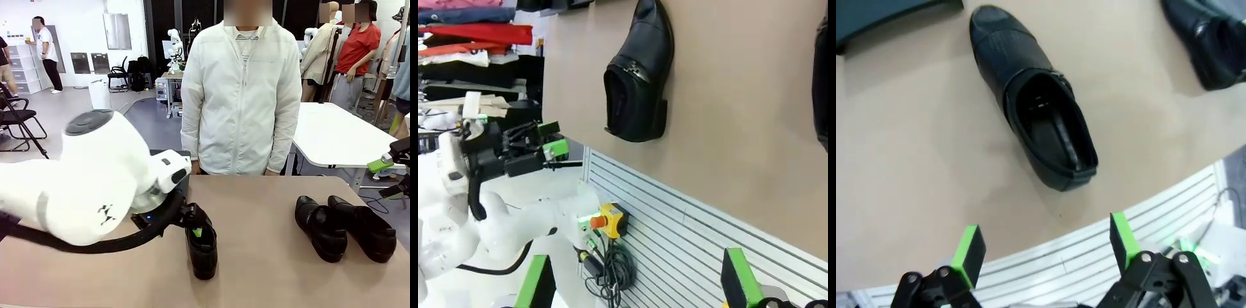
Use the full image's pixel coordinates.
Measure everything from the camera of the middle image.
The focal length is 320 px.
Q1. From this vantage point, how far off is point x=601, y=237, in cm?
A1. 99.2 cm

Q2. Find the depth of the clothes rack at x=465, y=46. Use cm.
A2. 169.4 cm

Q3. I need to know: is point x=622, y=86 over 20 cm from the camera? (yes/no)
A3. yes

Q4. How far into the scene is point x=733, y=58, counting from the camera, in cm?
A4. 43.3 cm

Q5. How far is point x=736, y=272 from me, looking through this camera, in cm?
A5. 11.4 cm

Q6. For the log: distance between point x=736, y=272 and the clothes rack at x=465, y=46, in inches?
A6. 78.4 in

